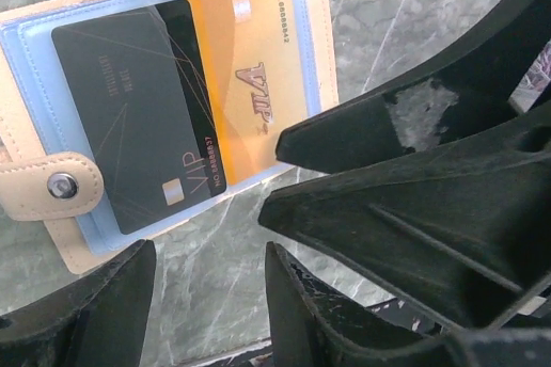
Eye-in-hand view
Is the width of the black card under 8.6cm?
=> yes
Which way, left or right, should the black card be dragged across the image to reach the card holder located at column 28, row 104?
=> left
